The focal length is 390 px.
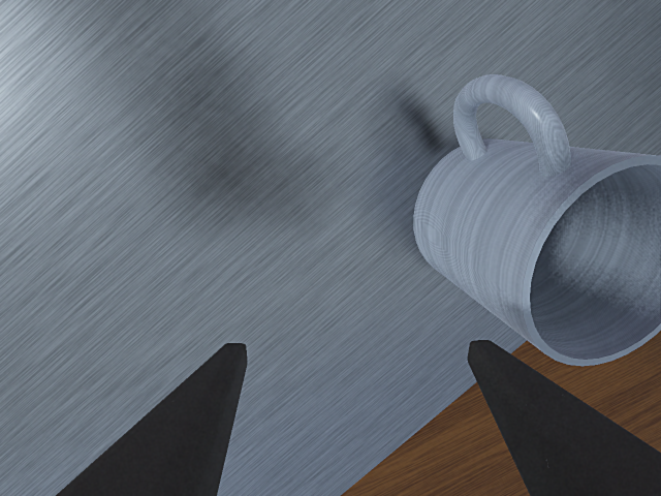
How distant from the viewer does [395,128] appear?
0.643ft

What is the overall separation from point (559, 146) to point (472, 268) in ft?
0.18

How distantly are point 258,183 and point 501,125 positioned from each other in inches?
5.17

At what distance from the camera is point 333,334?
0.23m

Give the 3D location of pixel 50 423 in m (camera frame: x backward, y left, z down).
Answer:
(-0.203, 0.145, 0.090)

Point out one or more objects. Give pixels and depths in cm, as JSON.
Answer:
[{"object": "mug", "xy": [513, 212], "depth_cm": 14.3}]

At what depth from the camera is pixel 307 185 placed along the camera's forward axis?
0.640 feet

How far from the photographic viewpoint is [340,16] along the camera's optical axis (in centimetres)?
17.4

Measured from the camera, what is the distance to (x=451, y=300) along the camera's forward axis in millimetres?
238

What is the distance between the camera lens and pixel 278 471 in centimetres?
24.9

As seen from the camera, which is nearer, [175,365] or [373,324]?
[175,365]

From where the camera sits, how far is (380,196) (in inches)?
8.11

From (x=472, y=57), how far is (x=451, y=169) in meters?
0.06

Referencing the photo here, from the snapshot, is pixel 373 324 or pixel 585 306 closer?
pixel 585 306

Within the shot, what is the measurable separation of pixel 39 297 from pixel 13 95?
3.46 inches

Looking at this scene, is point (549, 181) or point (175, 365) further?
point (175, 365)

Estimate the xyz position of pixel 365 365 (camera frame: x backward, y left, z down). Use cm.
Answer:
(-23.8, -2.1, 7.1)

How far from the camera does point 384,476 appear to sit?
273 mm
